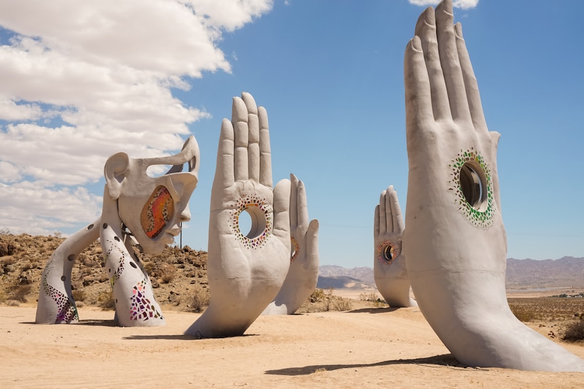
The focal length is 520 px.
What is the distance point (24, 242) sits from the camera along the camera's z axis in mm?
33406

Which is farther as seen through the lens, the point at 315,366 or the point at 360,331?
the point at 360,331

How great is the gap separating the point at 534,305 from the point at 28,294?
2938cm

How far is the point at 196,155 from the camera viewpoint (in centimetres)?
1413

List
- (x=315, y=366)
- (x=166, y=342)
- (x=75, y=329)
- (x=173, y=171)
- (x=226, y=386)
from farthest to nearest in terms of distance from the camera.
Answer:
(x=173, y=171) → (x=75, y=329) → (x=166, y=342) → (x=315, y=366) → (x=226, y=386)

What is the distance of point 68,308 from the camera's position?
13594 mm

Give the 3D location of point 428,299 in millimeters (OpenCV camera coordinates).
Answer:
(1748, 1338, 6699)

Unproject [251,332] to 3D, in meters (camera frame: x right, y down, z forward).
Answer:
(-0.92, 3.16, 12.05)

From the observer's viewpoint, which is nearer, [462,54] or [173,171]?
[462,54]

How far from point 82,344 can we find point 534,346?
25.9 ft

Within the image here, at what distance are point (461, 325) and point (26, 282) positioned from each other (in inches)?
949

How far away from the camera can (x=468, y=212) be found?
6945 mm

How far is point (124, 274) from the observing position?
42.6 feet

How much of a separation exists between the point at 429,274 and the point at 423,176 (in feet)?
4.16

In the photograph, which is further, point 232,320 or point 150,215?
point 150,215

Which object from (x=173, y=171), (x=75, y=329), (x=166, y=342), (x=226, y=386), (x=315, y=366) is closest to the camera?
(x=226, y=386)

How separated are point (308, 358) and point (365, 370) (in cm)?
195

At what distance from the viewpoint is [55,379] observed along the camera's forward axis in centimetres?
654

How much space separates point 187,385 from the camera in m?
6.10

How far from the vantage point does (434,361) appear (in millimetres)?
6906

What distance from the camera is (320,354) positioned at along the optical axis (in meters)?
8.70

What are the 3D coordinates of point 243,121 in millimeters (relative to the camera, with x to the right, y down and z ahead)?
(-1081, -1612, 11633)

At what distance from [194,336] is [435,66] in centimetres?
742
